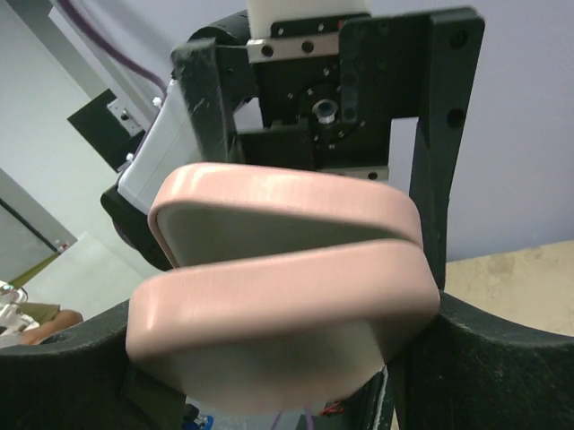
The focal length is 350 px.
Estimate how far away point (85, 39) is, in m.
0.61
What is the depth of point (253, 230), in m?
0.08
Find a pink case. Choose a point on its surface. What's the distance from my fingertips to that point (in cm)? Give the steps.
Where the fingertips would meet: pixel (290, 257), depth: about 15.0 cm
Pink case: pixel (301, 286), depth: about 6.9 cm
Ahead = object depth - fingertip depth = 6.9 - 15.0 = -8.1 cm
Right of the fingertips: about 0.3 cm
Down from the fingertips: about -0.3 cm
Distance = sqrt(ahead^2 + right^2 + down^2) = sqrt((-8.1)^2 + 0.3^2 + (-0.3)^2) = 8.1 cm
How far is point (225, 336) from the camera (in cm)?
6.7
